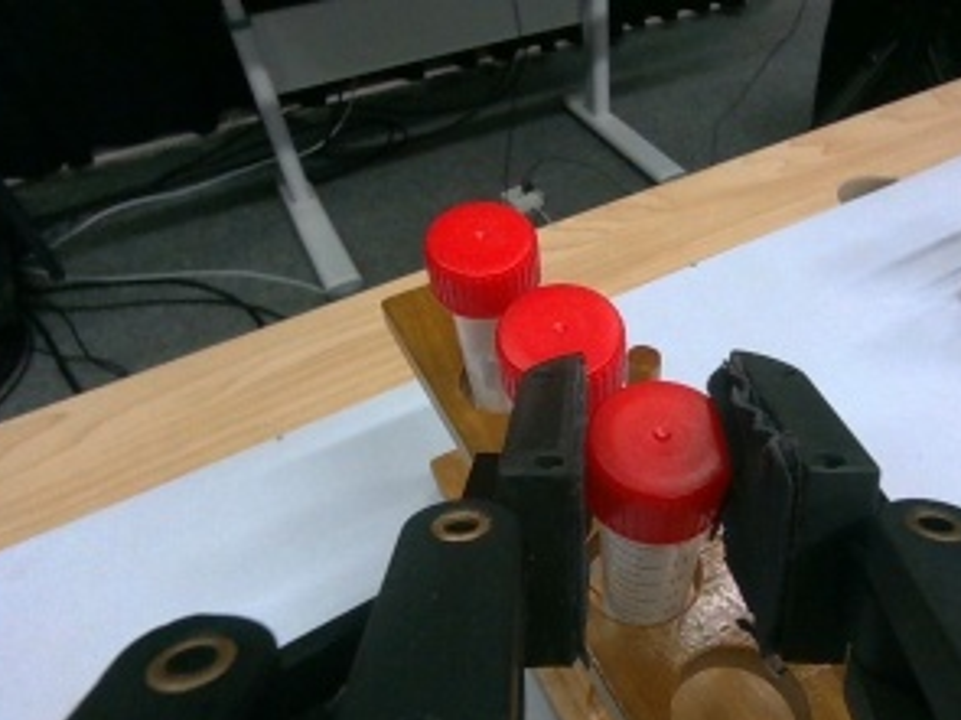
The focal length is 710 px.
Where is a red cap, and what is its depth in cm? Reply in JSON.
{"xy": [480, 236], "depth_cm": 13.0}
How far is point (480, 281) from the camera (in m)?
0.125
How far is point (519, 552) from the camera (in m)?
0.066
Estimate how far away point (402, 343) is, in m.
0.185
